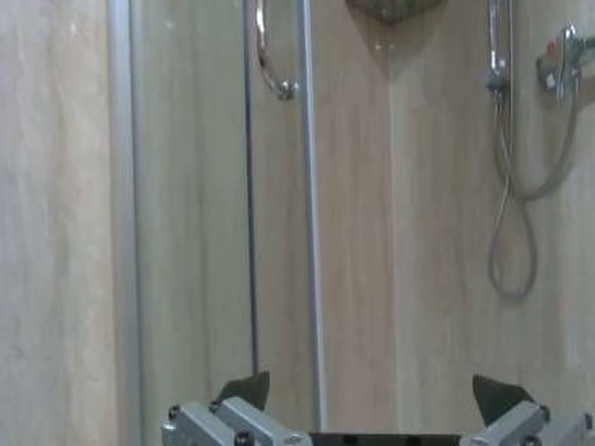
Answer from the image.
How far off is the spot at (390, 180) from whoever took this picture (inches)? Leave out the unit.

53.3

Does the camera see the spot at (550, 82) from a shorter distance than the spot at (346, 130)?

yes

i need the depth for the spot at (5, 413)
[inches] Leave out the unit.

28.2

Please report how much more distance separates the camera from the spot at (350, 324) than from the spot at (200, 253). [inches] Leave out the unit.

11.6

How far is the spot at (5, 413) to the spot at (550, 82) (inches)? Leave out the unit.

47.8

